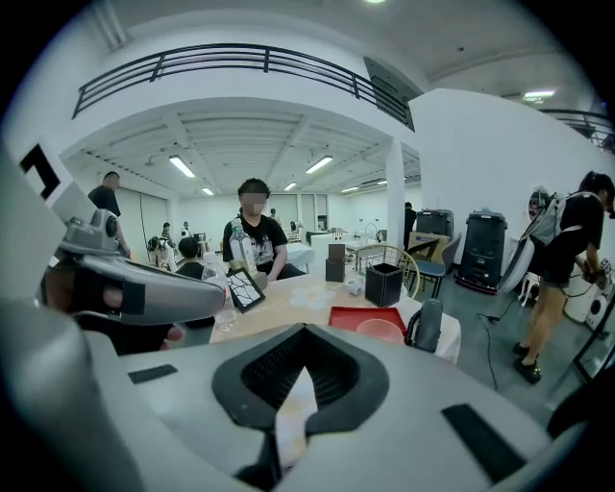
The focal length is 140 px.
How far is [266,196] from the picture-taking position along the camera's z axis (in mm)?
988

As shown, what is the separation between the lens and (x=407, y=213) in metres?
2.457

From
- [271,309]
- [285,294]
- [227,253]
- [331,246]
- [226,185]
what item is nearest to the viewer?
[271,309]

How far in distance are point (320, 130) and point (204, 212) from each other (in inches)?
174.52

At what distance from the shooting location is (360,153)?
10.403 feet

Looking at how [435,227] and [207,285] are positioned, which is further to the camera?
[435,227]

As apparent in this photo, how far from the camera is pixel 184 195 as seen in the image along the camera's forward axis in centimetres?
397.2

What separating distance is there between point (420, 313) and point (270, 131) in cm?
303.5

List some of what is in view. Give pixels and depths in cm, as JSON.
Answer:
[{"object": "tray", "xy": [357, 318], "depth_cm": 37.2}, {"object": "cup", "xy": [380, 330], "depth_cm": 22.9}]

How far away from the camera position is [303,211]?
16.698ft

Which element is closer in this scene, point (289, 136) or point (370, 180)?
point (289, 136)

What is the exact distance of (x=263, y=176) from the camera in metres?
4.355

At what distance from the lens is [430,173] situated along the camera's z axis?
2.171m

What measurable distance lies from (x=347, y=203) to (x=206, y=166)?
4.747m

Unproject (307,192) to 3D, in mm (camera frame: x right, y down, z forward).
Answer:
(8, -2082, 5083)

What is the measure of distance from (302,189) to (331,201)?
115.7 cm

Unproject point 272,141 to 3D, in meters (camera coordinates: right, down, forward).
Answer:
(-0.701, -2.145, 2.451)

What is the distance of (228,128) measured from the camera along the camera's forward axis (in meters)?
1.781
